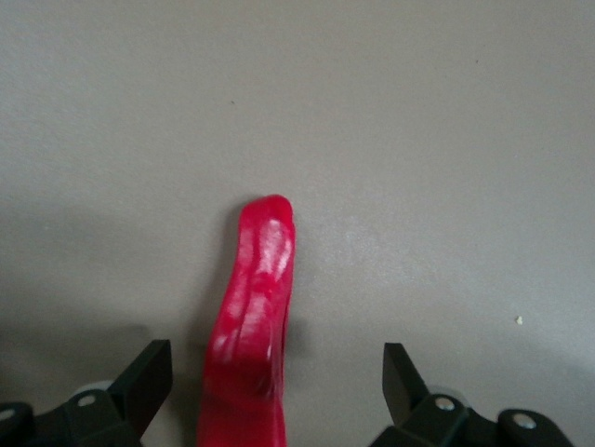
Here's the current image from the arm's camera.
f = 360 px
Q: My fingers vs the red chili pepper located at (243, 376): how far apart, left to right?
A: 1.3 cm to the left
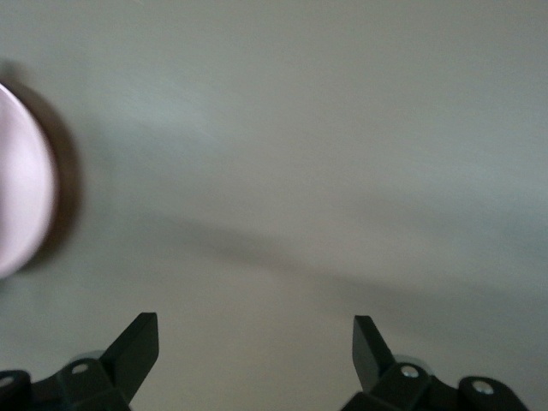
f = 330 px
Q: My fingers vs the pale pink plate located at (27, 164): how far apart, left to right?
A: 22.5 cm to the left
